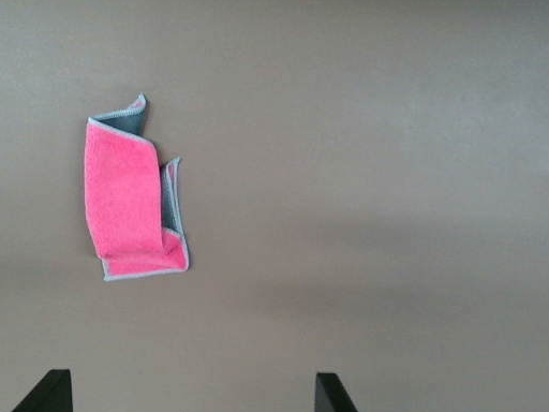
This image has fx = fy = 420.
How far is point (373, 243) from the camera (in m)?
0.501
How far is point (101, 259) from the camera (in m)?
0.497
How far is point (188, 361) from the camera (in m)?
0.527
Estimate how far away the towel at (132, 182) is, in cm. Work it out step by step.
True span ≈ 19.2 cm
Opposite edges: (125, 109), (141, 275)
Span in pixels = √((141 - 125)² + (275 - 109)²) = 167 px
Depth = focal length × true span / span in pixels = 420 × 19.2 / 167 = 48.3 cm
